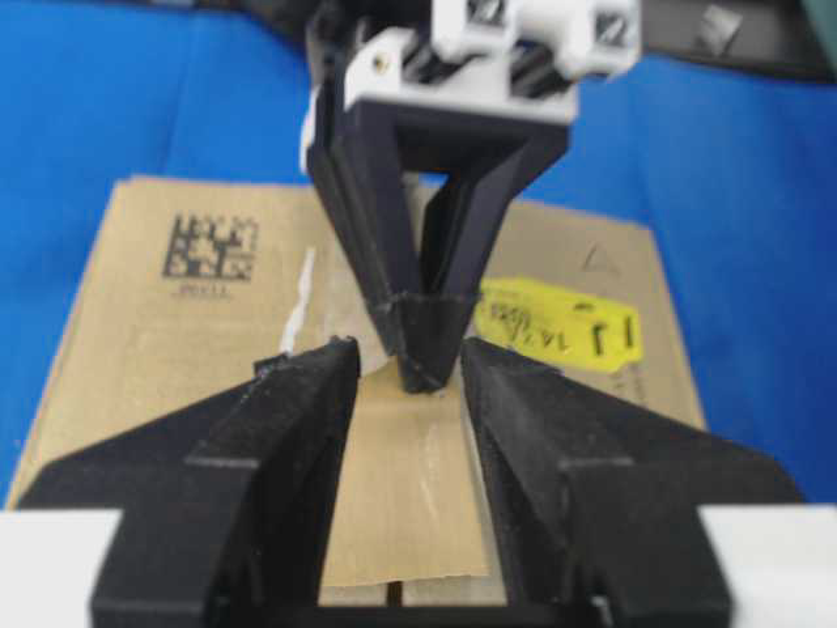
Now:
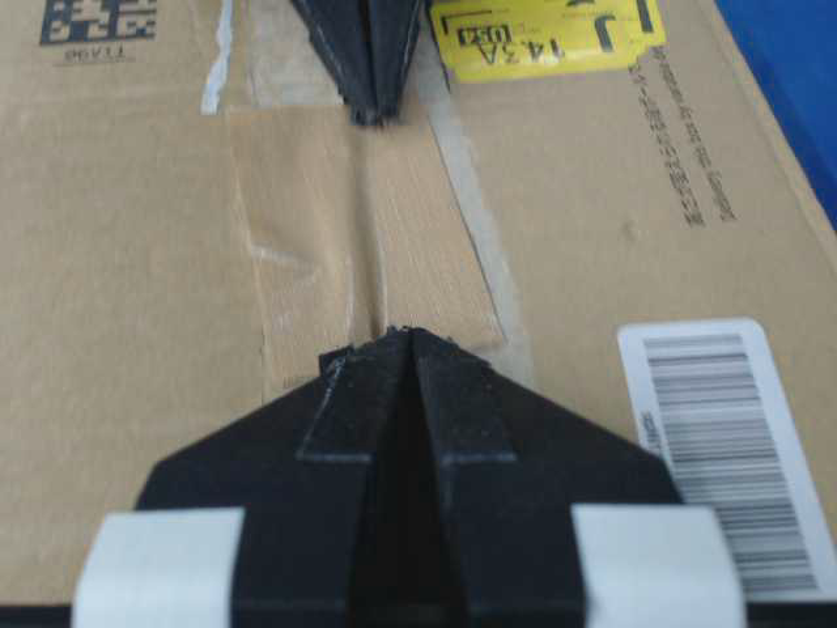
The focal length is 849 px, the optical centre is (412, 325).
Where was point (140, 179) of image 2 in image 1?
hidden
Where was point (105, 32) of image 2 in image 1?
[213, 271]
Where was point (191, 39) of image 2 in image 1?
[280, 291]
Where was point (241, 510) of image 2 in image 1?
on the gripper
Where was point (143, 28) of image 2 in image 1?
[242, 271]
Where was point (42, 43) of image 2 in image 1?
[164, 275]
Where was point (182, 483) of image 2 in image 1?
on the gripper
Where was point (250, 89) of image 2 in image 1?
[321, 341]
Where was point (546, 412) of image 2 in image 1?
on the gripper
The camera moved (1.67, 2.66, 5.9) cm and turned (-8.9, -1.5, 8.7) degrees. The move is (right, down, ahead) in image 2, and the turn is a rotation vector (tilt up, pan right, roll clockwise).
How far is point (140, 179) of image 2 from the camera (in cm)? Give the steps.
Same point in image 1: hidden, so can't triangulate
Estimated depth ≈ 20.4 cm
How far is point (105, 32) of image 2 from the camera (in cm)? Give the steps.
Same point in image 1: (213, 271)
Lens distortion: small
Without the rotation = (213, 271) rotated by (8.9, 1.5, -8.7) degrees = (217, 167)
Disparity in y = 167 - 32 = 135 px
Pixels from centre = 167 - 325 = -158 px
Depth = (focal length · move down - pixels from centre · move ahead) / disparity = (849 · 2.66 - (-158) · 5.9) / 135 = (2258.34 - (-932.2)) / 135 = 3190.54 / 135 = 23.6 cm
